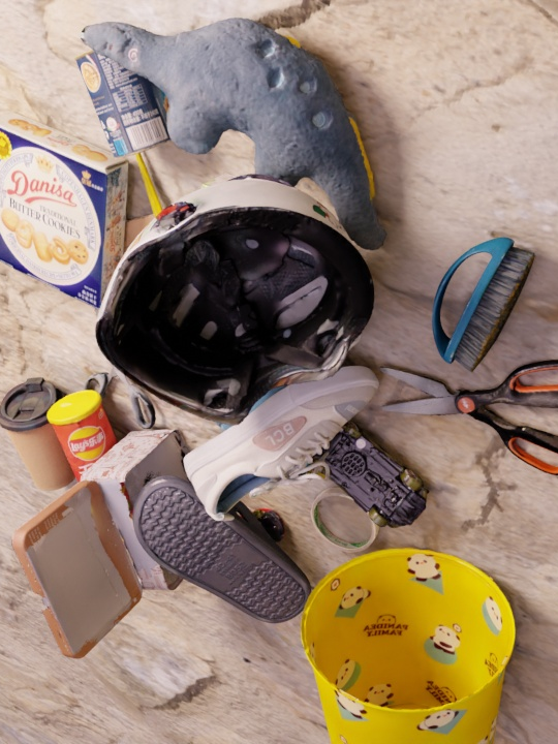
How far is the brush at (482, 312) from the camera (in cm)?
91.4
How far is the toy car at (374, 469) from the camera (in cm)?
107.0
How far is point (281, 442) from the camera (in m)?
0.984
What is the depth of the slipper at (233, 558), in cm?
117.2
